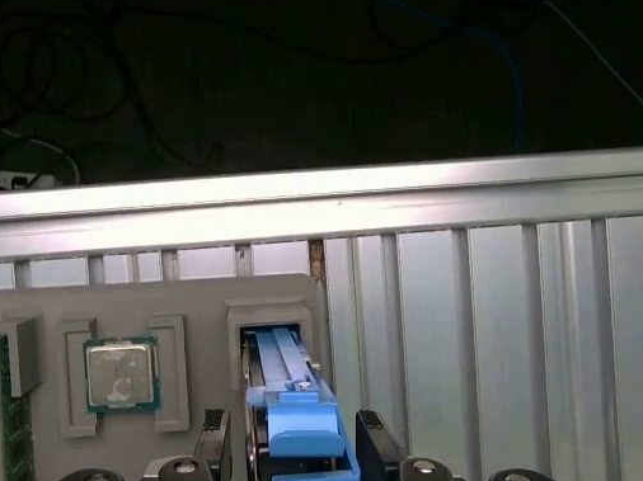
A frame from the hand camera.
Input: Depth estimate for the memory stick, please.
Output: ~24.6 centimeters.
Input: Depth check: which is nearer the camera, the grey holder tray or the disk?
Output: The disk.
Input: Can I get the width of the processor chip?
Output: ~3.6 centimeters.
Input: Compute the norm of the vector from the disk seen at x=306, y=451 to the grey holder tray seen at x=51, y=307.
Output: ~18.5 centimeters.
